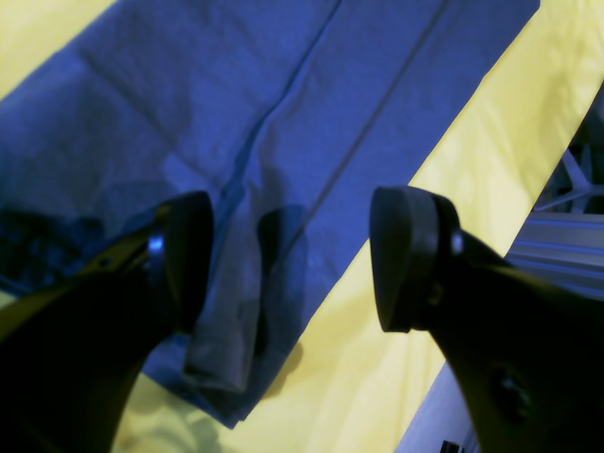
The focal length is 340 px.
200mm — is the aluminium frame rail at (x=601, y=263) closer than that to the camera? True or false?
false

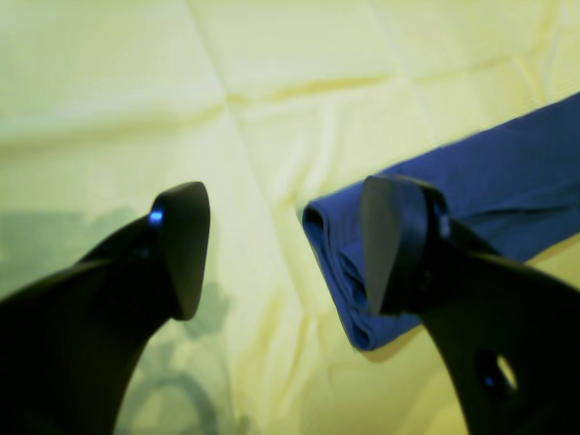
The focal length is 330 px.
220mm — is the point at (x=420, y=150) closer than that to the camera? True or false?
false

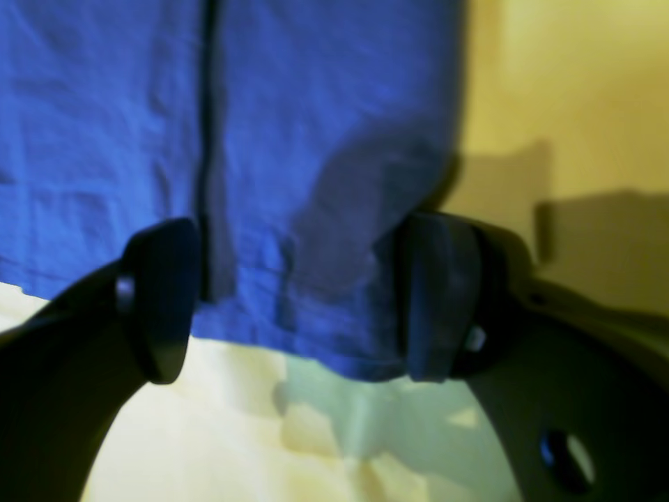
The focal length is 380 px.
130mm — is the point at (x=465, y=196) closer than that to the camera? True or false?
true

